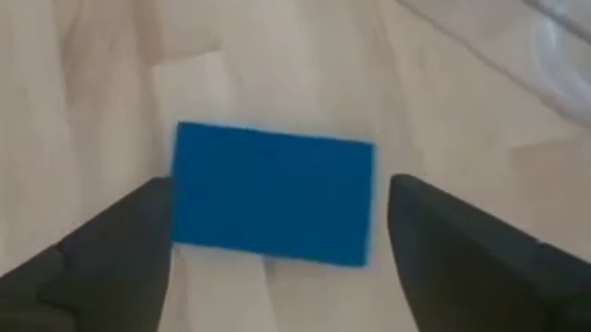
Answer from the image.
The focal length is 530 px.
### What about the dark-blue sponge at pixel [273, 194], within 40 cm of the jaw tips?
yes

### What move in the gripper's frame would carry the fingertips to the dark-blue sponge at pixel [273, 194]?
right by 0.9 cm / down by 8.3 cm / forward by 14.5 cm

